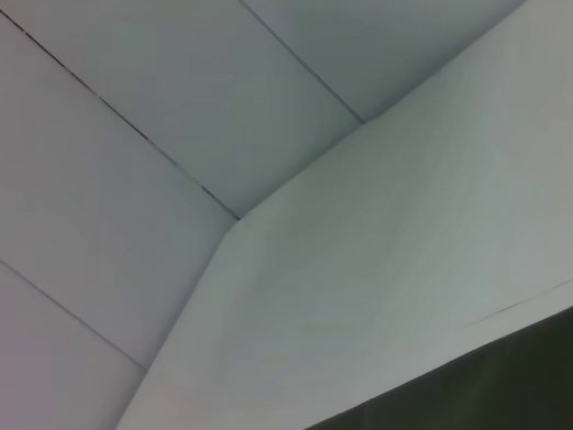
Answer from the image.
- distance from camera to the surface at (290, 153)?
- 120.2 cm
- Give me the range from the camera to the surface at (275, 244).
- 104.7 cm
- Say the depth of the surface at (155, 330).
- 116.4 cm
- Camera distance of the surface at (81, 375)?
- 105.1 cm
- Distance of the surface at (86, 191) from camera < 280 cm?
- yep
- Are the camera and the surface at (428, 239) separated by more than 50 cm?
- yep
